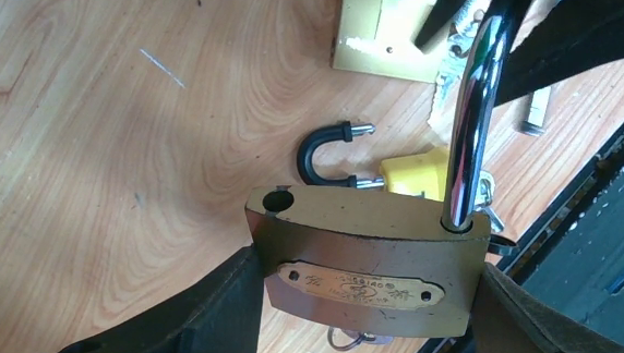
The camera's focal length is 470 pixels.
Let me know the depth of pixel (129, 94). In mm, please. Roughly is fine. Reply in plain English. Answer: Estimated at 219 mm.
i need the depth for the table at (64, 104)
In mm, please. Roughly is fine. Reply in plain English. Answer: Roughly 218 mm from the viewpoint.
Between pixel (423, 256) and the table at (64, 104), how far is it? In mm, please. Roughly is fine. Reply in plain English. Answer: Somewhere around 174 mm.
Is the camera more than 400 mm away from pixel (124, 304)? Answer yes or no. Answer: no
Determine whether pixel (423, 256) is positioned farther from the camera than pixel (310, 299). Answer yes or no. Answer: no
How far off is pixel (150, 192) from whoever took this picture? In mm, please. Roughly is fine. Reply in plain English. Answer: Estimated at 235 mm.
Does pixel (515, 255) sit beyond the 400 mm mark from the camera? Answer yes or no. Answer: no
